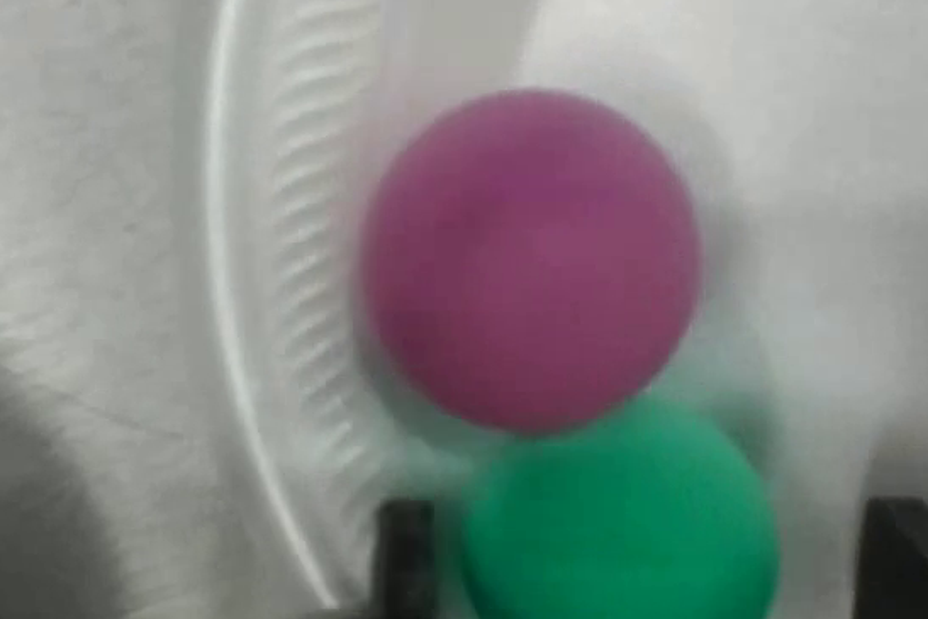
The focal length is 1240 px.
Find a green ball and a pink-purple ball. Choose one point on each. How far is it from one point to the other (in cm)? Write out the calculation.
Green ball: pixel (620, 592), depth ≈ 15.1 cm
Pink-purple ball: pixel (530, 260), depth ≈ 13.8 cm
Offset in the image plane ≈ 4.1 cm
Depth offset = 15.1 − 13.8 = 1.3 cm
Distance = √(offset in the image plane² + depth offset²) = √(4.1² + 1.3²) = 4.3 cm
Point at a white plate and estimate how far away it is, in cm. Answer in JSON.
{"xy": [296, 217], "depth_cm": 16.4}
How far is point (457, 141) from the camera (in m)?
0.14
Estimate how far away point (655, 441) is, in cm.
15.8
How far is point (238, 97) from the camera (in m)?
0.16
